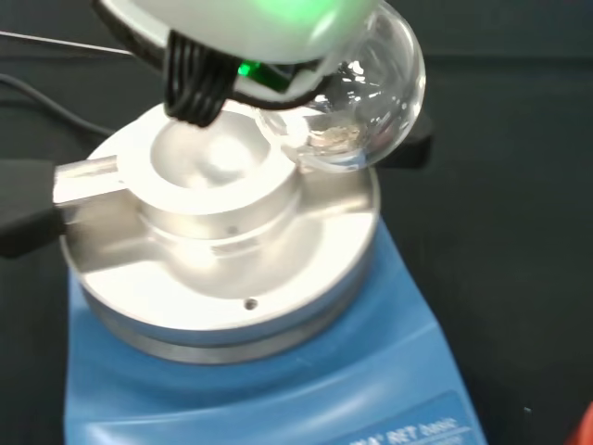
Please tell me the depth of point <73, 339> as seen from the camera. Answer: Close to 25.0 cm.
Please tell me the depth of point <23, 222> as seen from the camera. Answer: Close to 22.3 cm.
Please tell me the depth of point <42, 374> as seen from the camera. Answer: Close to 26.6 cm.
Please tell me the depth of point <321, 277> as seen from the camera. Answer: Close to 22.9 cm.
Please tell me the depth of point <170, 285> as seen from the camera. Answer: Close to 22.8 cm.
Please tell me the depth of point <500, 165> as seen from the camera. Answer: Close to 37.6 cm.
